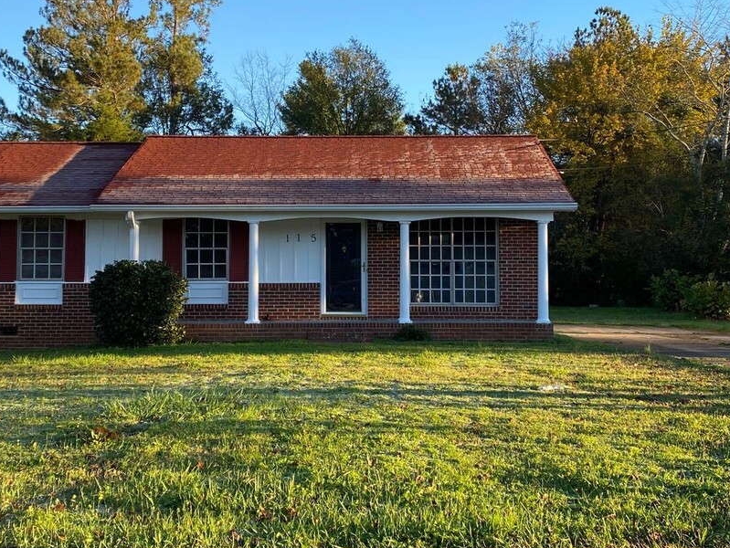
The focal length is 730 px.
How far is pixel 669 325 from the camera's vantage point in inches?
769

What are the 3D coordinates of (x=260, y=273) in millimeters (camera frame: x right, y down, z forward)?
(-2166, -16, 15219)

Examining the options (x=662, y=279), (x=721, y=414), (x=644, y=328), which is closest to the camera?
(x=721, y=414)

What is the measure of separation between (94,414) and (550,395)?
4.73 meters

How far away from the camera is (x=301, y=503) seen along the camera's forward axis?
4.59m

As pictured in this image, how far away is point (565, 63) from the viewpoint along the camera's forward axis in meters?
35.8

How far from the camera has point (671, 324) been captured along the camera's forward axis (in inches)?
777

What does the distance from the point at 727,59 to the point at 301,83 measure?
19.6 m

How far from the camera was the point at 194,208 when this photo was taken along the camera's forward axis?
1419cm

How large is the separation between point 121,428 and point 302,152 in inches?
456

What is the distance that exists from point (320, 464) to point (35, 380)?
18.2ft

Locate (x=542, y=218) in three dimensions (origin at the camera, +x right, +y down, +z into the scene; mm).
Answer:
(3524, -1107, 14606)

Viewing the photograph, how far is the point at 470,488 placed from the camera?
4866mm

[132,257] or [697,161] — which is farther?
[697,161]

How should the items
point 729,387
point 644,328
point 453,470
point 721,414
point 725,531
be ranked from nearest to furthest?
1. point 725,531
2. point 453,470
3. point 721,414
4. point 729,387
5. point 644,328

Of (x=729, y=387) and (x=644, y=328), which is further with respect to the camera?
(x=644, y=328)

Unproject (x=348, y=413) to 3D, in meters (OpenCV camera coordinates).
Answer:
(-0.16, 1.31, 7.02)

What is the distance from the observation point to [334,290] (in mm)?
15401

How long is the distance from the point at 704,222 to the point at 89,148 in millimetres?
20123

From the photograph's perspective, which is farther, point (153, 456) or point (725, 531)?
point (153, 456)

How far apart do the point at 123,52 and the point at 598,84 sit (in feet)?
71.1

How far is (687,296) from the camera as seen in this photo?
2250 centimetres

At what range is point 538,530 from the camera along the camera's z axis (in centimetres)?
424
